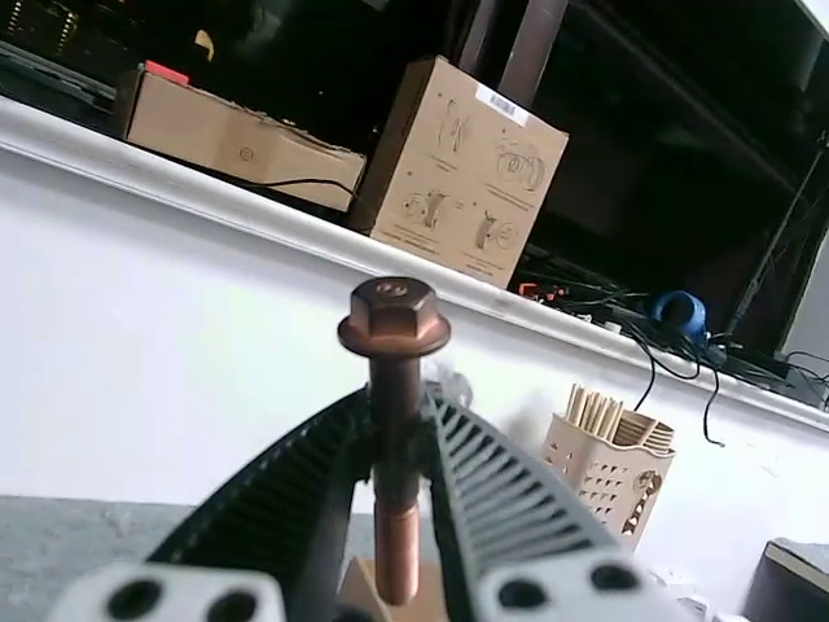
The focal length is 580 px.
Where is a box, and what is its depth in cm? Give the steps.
Position in the image: (464, 162)
Endpoints: (381, 137), (542, 202)
Span in the image = sqrt((542 - 381)**2 + (202 - 137)**2) = 174 px
True span ~ 18.2 cm
Depth = focal length * true span / span in the image = 580 * 18.2 / 174 = 60.7 cm
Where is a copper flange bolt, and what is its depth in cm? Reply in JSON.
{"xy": [395, 327], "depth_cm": 11.2}
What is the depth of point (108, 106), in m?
0.411
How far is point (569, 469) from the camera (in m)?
0.591
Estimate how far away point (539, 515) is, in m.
0.089
